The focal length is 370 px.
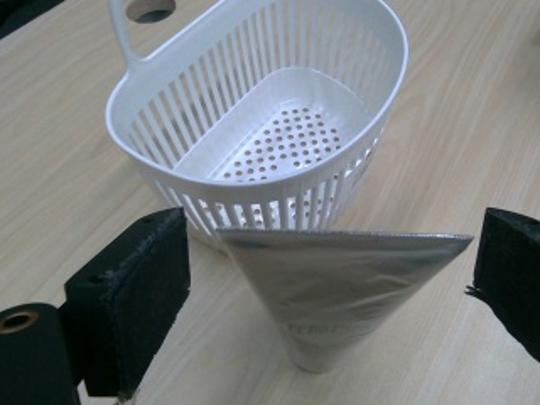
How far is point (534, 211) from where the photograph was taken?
239mm

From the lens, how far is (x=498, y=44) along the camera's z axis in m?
0.323

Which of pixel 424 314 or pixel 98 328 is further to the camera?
pixel 424 314

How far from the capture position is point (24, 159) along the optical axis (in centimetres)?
29.3

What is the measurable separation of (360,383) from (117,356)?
0.167m

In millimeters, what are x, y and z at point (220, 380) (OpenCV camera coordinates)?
(-27, 99, 205)

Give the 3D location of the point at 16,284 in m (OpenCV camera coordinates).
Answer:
(-0.159, 0.052, 0.243)

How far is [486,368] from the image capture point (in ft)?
0.642

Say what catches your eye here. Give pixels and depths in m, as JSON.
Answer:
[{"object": "silver pouch", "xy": [340, 292], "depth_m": 0.103}]

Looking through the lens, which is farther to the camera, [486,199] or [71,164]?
[71,164]

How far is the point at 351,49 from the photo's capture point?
0.235m

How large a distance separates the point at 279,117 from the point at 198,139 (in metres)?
0.075

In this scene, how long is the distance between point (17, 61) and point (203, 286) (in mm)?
285

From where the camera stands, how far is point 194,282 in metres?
0.234

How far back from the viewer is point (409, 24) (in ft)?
1.126

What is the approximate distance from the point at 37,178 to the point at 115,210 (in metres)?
0.070

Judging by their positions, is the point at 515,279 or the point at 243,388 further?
the point at 243,388

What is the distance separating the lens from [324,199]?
0.183m
